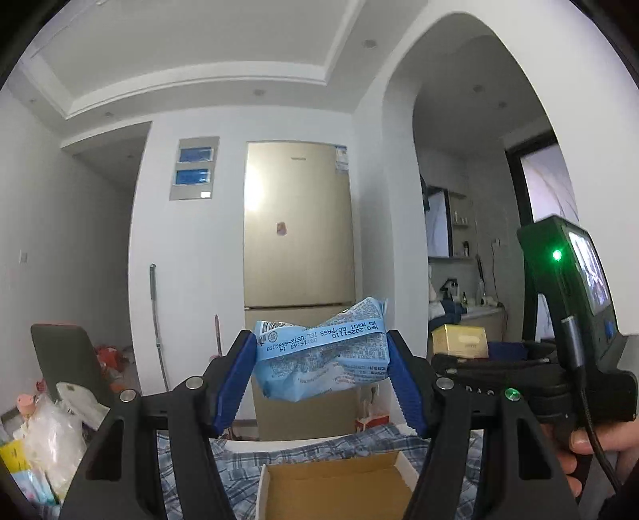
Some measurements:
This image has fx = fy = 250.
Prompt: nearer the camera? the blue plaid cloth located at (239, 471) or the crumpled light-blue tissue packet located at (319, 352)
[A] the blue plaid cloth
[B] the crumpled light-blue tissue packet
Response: [B]

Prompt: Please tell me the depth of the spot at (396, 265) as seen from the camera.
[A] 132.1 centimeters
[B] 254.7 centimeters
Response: [A]

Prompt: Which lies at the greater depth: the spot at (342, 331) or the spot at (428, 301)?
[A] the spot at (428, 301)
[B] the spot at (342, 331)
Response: [A]

